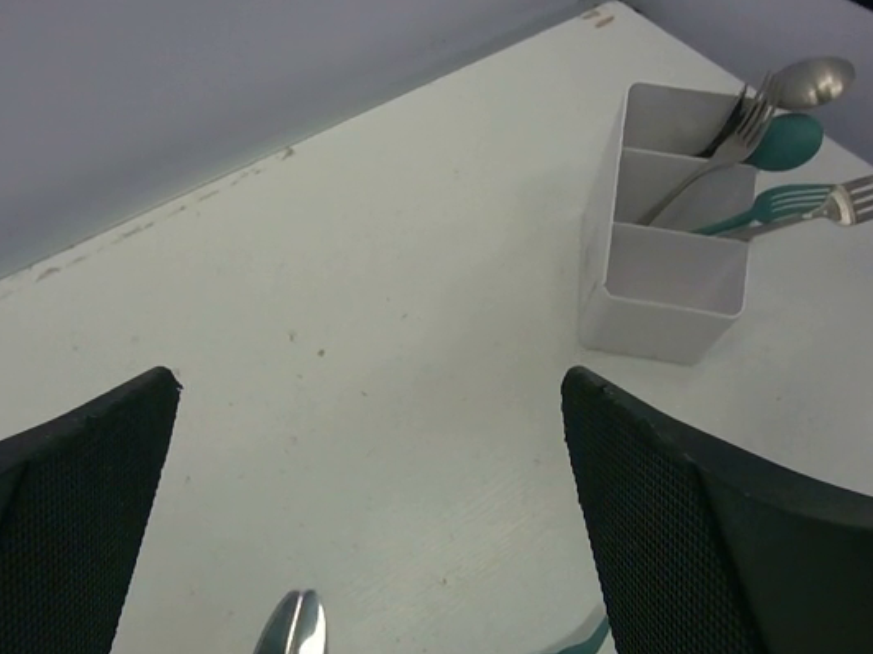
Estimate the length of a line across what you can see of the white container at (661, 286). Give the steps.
Physical span ≈ 19.6 cm
Opposite edges: (654, 359), (679, 89)
Span in pixels = √((679 - 654)² + (359 - 89)²) = 271 px
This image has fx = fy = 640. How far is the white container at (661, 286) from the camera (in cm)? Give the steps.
Distance from the camera = focal length × physical span / span in pixels = 640 × 19.6 / 271 = 46.3 cm
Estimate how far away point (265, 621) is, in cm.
38.2
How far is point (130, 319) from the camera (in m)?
0.499
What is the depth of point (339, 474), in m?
0.433
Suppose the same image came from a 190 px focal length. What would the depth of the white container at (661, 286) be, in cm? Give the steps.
Distance from the camera = focal length × physical span / span in pixels = 190 × 19.6 / 271 = 13.7 cm
